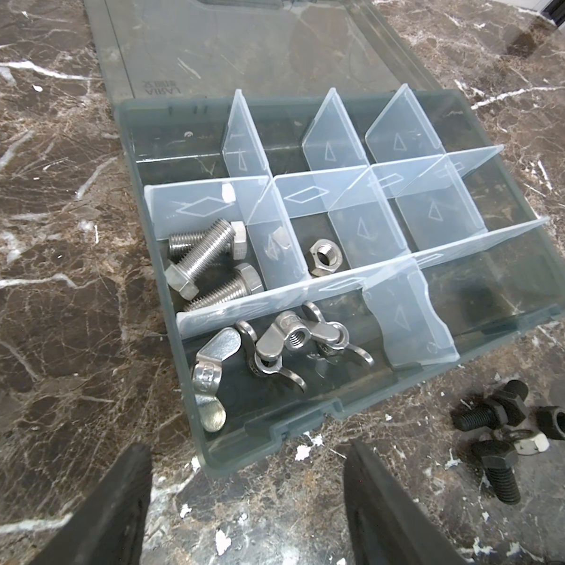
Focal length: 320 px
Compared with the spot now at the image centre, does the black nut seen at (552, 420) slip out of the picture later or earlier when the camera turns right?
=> later
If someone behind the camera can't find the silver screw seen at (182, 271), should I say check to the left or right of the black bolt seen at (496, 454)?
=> left
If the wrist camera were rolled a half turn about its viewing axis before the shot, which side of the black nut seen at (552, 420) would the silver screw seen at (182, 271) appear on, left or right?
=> right
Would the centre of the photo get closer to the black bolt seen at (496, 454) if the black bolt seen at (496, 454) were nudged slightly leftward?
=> yes
